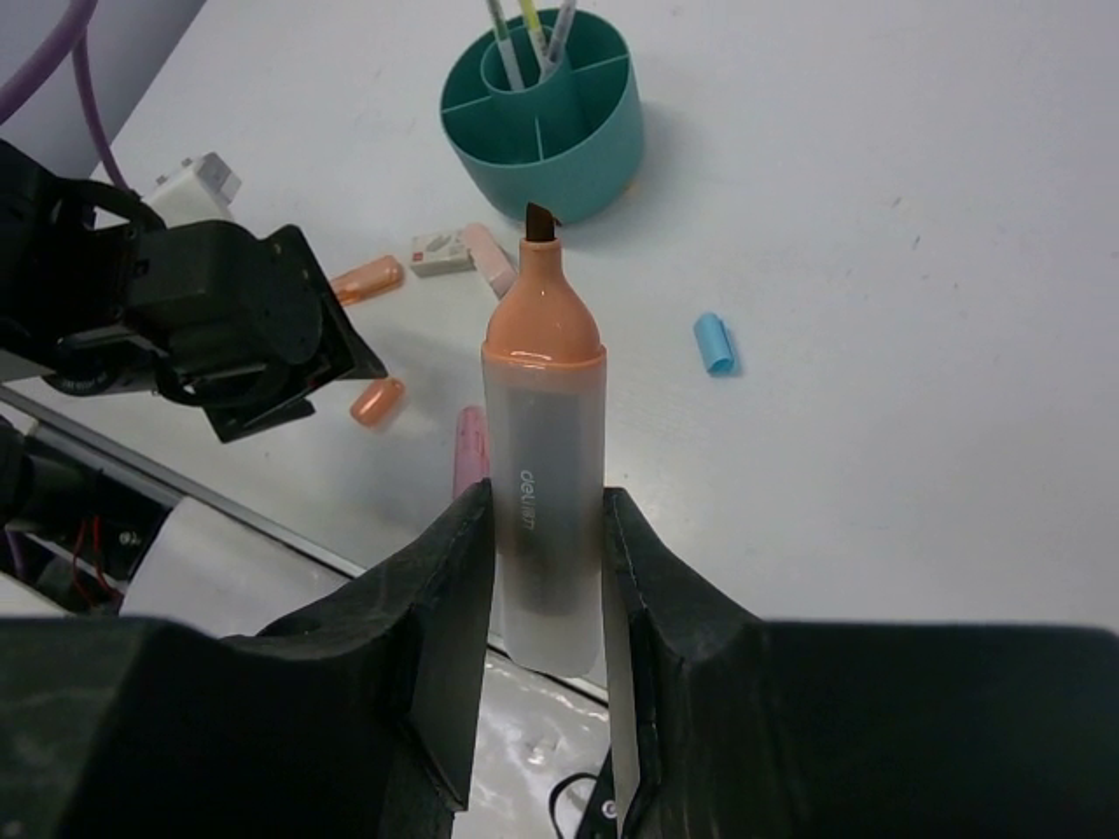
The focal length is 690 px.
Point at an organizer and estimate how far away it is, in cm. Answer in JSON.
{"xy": [556, 144], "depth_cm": 51.6}
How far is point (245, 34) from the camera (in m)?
0.758
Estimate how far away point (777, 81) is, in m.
0.559
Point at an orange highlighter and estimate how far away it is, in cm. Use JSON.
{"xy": [542, 350], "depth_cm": 12.0}
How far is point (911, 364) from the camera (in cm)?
46.0
